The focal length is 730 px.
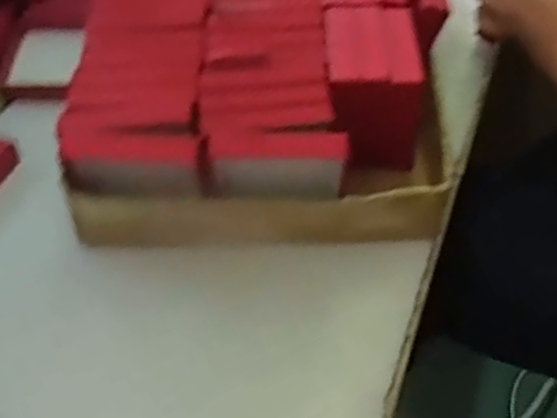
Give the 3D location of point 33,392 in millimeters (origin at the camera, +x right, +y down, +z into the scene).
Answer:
(-157, 118, 477)

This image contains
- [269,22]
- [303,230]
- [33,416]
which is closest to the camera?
[33,416]

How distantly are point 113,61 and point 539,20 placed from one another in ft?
1.14

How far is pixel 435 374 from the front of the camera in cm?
125.6

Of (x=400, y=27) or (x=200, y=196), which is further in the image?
(x=400, y=27)

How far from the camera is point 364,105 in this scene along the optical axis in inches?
20.75

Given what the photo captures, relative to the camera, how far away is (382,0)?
58.8cm

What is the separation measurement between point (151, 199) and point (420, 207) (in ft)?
0.62

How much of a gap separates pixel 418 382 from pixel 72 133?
90.7cm

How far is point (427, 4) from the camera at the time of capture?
1.938ft

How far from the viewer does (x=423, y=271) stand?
1.738 ft

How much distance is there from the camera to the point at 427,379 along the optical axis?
1246mm

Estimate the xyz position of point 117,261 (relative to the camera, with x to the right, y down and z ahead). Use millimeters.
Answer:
(-113, 37, 521)

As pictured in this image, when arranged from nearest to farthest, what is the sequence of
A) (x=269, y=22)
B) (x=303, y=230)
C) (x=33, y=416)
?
(x=33, y=416) < (x=303, y=230) < (x=269, y=22)

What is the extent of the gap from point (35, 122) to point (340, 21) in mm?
272

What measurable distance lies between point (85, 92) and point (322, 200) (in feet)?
0.60

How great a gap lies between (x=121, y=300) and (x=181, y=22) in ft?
0.73

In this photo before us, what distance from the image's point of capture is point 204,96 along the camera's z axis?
516 millimetres

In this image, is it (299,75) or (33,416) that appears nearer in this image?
(33,416)

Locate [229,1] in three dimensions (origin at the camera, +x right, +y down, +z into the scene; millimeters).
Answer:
(-40, -167, 592)

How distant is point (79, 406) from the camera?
46.6 cm

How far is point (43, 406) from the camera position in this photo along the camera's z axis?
469 mm

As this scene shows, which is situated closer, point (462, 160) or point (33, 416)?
point (33, 416)
